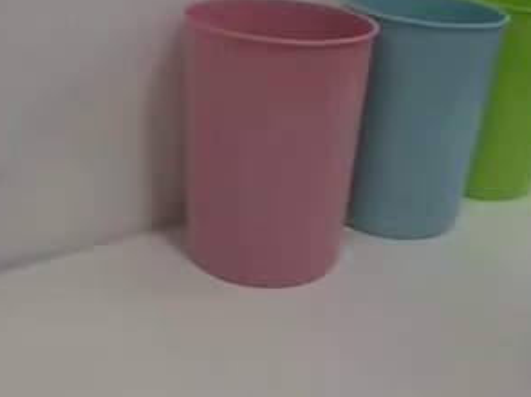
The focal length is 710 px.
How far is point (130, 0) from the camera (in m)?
0.601
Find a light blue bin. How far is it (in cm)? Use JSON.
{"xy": [430, 74], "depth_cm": 65.3}
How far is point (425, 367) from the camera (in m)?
0.558
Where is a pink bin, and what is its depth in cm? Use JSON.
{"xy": [273, 114], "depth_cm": 55.9}
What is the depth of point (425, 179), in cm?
71.0
